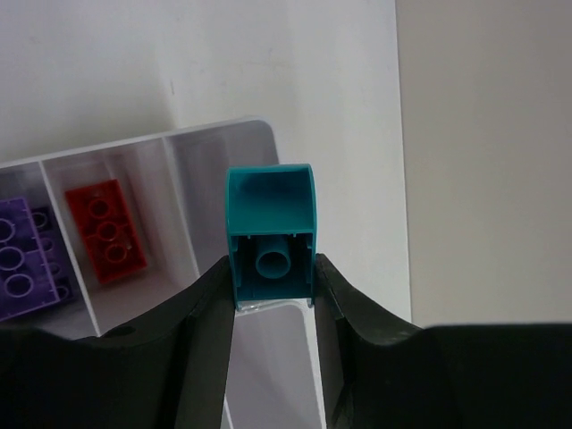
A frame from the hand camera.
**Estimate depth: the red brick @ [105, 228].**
I'd say 23.2 centimeters.

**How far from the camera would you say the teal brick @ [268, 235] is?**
13.0 centimeters.

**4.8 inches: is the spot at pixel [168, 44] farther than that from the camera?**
Yes.

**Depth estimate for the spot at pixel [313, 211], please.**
12.8 centimeters or so.

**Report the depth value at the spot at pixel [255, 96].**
Roughly 31.0 centimeters.

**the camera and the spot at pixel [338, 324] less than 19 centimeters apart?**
Yes.

